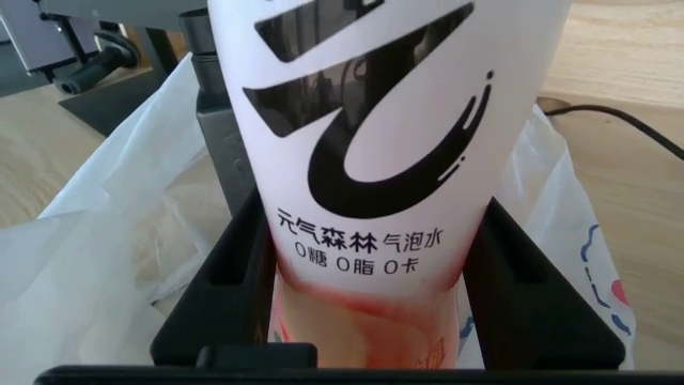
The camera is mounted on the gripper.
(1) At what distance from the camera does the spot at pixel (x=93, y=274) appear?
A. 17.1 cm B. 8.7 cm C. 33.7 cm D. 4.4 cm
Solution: A.
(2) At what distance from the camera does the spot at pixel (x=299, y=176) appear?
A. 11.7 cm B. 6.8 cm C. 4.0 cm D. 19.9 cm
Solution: B.
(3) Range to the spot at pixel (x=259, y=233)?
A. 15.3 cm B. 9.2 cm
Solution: B.
